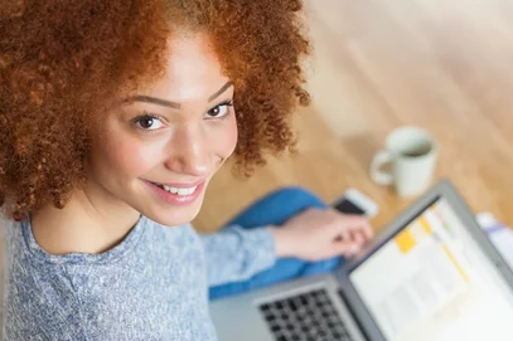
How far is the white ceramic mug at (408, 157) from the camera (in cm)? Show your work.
Endpoints: (431, 135), (397, 194)
Physical size ≈ 12.2 cm
Size in the image = √((431 - 397)² + (194 - 135)²) = 68 px
Focal length ≈ 830 px
Depth = focal length × physical size / size in the image = 830 × 12.2 / 68 = 148.9 cm
